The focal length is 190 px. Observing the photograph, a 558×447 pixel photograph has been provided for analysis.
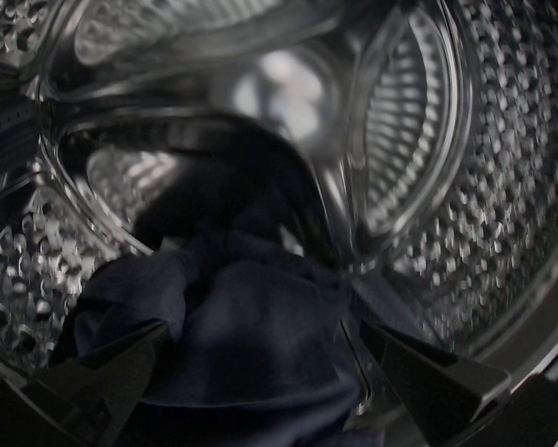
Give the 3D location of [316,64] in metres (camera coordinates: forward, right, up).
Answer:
(0.121, 0.030, 0.120)

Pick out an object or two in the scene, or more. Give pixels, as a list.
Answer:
- dimpled steel drum [505,164]
- crumpled dark navy cloth [258,387]

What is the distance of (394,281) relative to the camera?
243 mm

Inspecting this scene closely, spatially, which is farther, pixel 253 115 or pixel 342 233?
pixel 342 233

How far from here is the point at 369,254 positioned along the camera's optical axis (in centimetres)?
25.2

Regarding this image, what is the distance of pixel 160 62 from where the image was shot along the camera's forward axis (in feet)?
0.347

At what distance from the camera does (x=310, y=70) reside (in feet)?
0.405

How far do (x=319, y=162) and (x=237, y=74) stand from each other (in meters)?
0.098

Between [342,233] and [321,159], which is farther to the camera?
[342,233]

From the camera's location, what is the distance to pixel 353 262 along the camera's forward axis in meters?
0.252

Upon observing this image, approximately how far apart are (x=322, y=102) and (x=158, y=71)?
13.1 cm

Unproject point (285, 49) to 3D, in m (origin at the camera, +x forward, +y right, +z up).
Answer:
(0.113, 0.007, 0.127)

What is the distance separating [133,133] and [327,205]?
0.197 metres

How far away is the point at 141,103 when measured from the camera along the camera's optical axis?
4.74 inches

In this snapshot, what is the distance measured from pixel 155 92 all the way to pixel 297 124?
0.118 meters

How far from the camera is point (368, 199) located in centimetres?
21.2

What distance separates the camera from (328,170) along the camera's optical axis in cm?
17.4

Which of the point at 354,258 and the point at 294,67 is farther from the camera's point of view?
the point at 354,258
